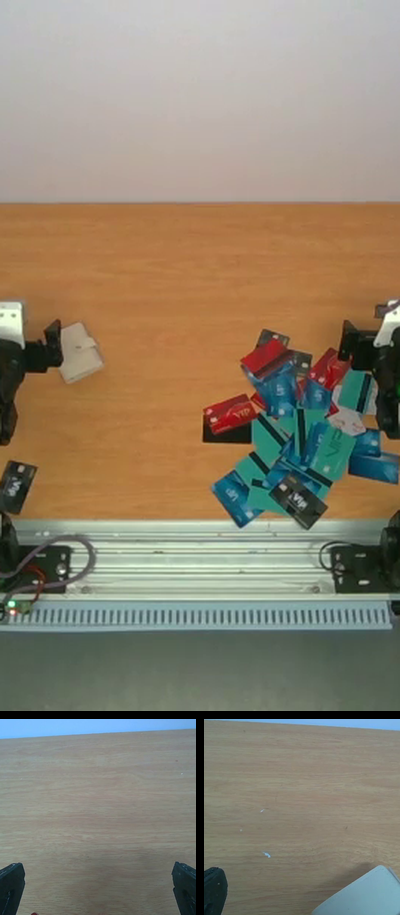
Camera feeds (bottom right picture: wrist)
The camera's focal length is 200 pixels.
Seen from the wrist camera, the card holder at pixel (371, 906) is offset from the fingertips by 4 cm right.
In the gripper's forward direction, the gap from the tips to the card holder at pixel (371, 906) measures 4 cm.
